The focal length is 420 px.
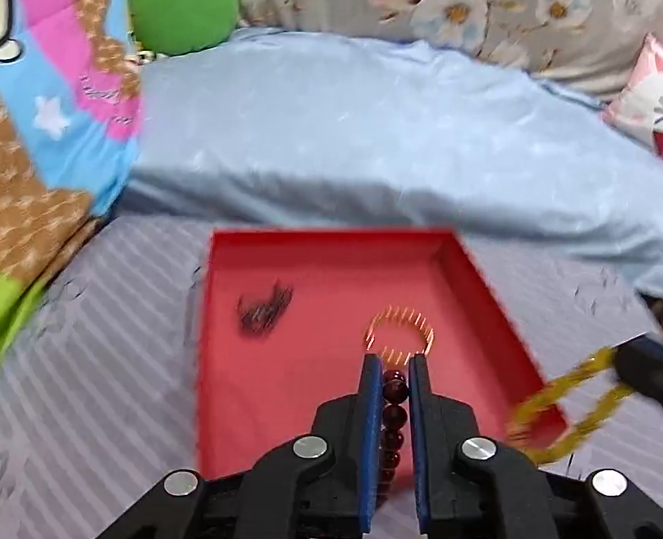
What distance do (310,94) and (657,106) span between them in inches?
37.29

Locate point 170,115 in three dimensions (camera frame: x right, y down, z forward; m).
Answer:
(-0.258, -0.234, 0.595)

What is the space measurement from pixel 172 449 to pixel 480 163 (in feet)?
1.80

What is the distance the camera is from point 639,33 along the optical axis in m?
0.88

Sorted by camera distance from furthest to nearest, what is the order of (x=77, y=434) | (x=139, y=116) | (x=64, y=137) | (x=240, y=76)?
(x=240, y=76)
(x=139, y=116)
(x=64, y=137)
(x=77, y=434)

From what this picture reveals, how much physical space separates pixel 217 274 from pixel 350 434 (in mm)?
331

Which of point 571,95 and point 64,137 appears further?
point 571,95

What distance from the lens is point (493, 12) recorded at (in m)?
0.99

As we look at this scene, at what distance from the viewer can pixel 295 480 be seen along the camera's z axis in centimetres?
6.9

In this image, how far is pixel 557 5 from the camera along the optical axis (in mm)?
923

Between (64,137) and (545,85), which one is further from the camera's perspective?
(545,85)

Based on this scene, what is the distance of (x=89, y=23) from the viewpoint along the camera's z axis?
513 mm

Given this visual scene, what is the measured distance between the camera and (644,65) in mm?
886

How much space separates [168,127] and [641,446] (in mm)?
684

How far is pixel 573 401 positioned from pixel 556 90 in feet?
3.60

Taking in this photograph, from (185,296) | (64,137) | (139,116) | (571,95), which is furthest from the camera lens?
(571,95)

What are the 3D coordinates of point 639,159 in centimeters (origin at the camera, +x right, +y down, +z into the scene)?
(74.6, -27.1, 80.6)

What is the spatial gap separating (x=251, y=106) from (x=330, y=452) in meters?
0.66

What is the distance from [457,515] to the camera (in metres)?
0.06

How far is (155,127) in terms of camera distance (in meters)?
0.56

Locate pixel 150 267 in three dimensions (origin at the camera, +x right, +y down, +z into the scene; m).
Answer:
(-0.186, -0.001, 0.403)

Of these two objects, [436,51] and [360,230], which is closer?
[360,230]

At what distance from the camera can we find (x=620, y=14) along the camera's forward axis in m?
0.87
